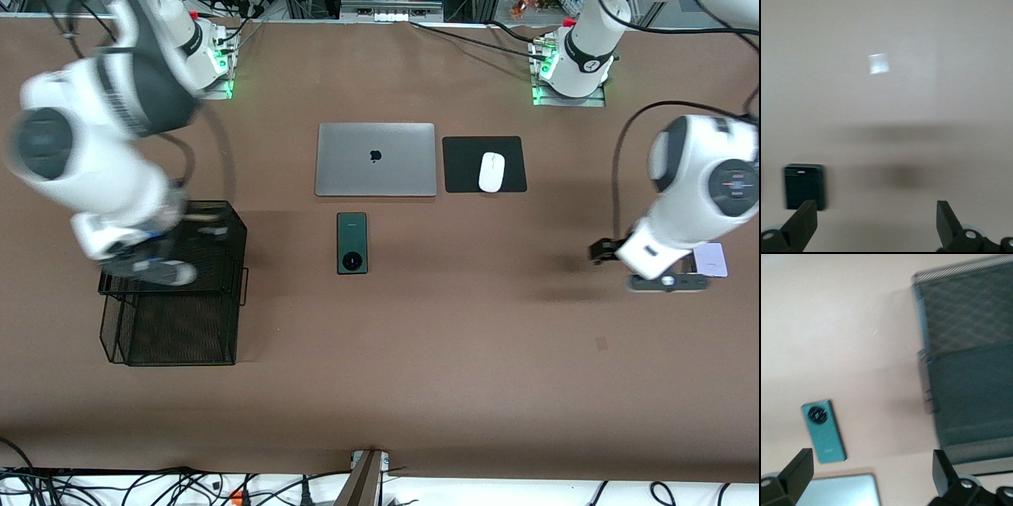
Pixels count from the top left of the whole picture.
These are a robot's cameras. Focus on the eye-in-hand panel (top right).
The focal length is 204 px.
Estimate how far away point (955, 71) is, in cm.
31.7
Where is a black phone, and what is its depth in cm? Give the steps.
Position in the image: (804, 187)
Edge pixels: (784, 187), (826, 187)
Apparent size = 826 - 784 = 42 px
Physical size ≈ 7.5 cm
Depth = focal length × physical size / apparent size = 204 × 7.5 / 42 = 36.4 cm
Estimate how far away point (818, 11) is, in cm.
32.1
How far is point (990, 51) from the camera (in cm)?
30.8
